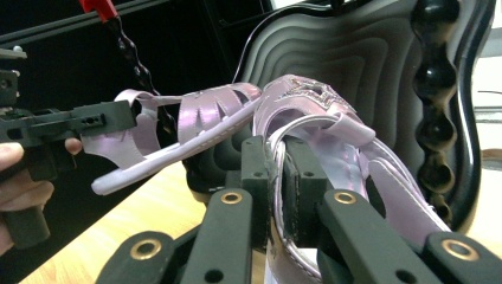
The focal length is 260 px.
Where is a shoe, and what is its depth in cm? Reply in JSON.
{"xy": [217, 109], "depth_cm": 21.2}
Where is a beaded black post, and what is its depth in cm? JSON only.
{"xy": [435, 15], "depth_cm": 9.6}
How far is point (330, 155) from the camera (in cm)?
13.4
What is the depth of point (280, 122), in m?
0.136
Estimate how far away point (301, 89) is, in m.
0.149
